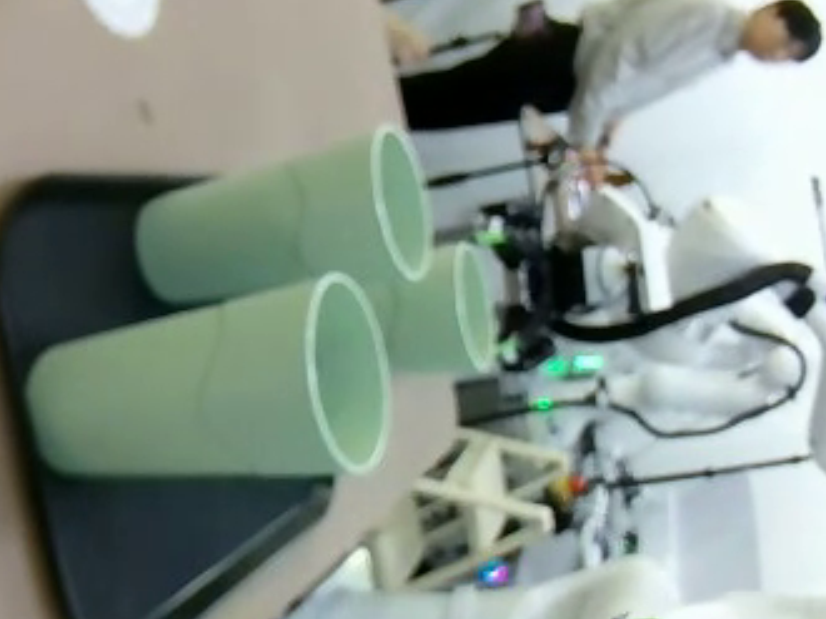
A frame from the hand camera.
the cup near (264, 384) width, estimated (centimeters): 7.5
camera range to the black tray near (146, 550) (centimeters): 50.4
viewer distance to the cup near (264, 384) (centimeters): 36.4
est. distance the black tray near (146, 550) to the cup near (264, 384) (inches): 7.4
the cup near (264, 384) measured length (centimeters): 17.2
